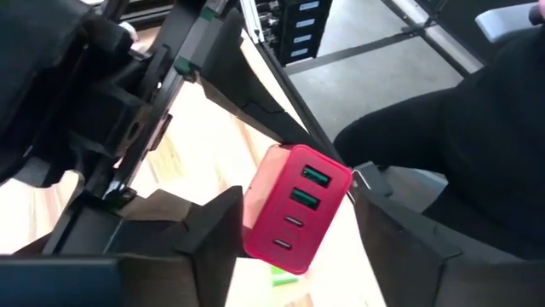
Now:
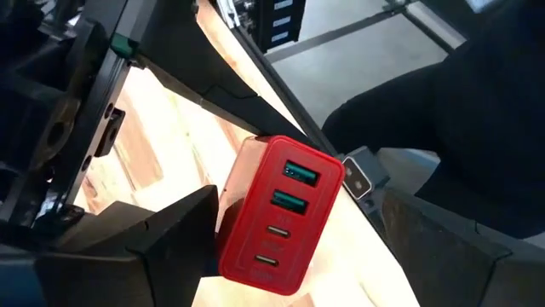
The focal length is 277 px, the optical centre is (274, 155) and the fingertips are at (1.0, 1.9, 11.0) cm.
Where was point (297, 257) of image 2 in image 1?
[307, 244]
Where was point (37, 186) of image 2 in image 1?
[109, 169]
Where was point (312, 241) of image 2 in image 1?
[320, 232]
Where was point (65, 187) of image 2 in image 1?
[128, 172]
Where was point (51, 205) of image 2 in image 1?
[116, 185]
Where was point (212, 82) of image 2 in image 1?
[249, 98]
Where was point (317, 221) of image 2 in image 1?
[326, 216]
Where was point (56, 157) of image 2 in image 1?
[128, 148]
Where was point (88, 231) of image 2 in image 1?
[141, 209]
